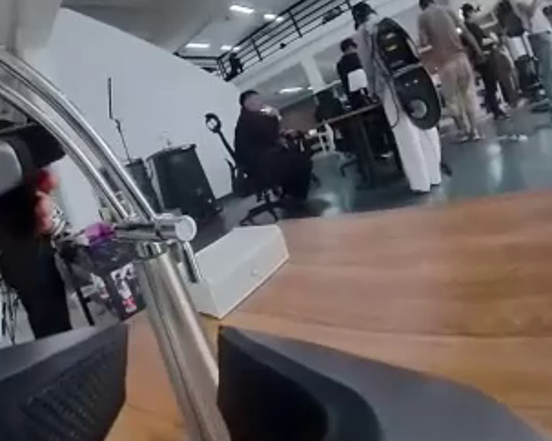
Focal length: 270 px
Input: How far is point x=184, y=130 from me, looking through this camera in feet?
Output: It's 11.7 ft away.
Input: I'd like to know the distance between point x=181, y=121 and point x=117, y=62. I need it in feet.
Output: Approximately 3.9 ft.
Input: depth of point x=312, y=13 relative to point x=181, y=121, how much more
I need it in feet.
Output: Roughly 5.7 ft.
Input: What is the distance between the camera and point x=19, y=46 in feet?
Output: 4.8 ft.
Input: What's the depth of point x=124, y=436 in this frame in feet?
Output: Somewhere near 0.8 ft.
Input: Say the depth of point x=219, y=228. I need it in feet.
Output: I'd estimate 9.8 ft.
